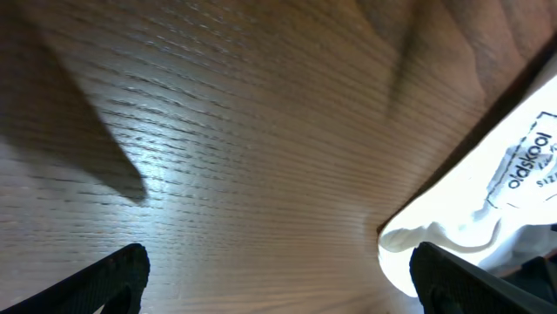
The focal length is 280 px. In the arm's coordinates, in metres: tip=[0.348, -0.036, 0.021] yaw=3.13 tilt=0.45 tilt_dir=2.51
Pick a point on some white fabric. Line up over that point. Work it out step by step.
White fabric: at (484, 214)
Going straight down, the gripper lands at: (250, 189)
Offset right in the picture ≈ 0.141 m
Offset up in the picture ≈ -0.051 m
Picture right, in the arm's axes = (cos(yaw), sin(yaw)) = (cos(3.13), sin(3.13)) = (-1.000, 0.012)
Picture up, in the arm's axes = (-sin(yaw), cos(yaw)) = (-0.012, -1.000)
Move = offset right × picture right + offset up × picture up = 0.141 × (-1.000, 0.012) + (-0.051) × (-0.012, -1.000) = (-0.140, 0.053) m
New position = tip + move = (0.348, -0.036) + (-0.140, 0.053) = (0.208, 0.017) m
Distance to move = √((-0.140)² + 0.053²) = 0.150 m
Lined up to begin with (within 0.02 m)? 0.150 ≥ 0.02, so no
